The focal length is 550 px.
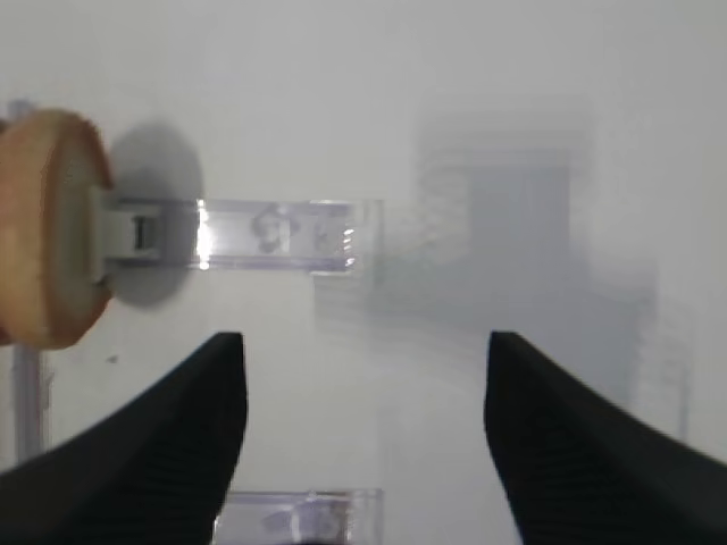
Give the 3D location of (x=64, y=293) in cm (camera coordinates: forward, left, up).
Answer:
(20.0, 10.8, -1.4)

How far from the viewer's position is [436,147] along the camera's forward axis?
0.893ft

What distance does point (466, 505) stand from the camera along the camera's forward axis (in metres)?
0.283

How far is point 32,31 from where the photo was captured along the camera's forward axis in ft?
0.858

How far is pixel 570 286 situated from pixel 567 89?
0.320ft

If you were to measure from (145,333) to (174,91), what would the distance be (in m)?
0.117

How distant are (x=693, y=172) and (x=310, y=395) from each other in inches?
8.68

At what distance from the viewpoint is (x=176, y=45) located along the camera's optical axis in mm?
265

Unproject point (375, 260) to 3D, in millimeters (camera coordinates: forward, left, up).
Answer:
(274, -4, -3)

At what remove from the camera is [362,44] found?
0.881ft

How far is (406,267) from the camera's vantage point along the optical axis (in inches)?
10.82

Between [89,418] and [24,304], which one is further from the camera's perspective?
[89,418]

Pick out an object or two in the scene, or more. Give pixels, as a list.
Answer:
- clear slotted rack (244, 235)

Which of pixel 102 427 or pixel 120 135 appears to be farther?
pixel 120 135

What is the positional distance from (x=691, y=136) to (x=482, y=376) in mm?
158

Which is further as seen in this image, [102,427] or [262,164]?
[262,164]

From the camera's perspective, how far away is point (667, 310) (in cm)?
28.1

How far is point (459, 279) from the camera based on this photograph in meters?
0.276
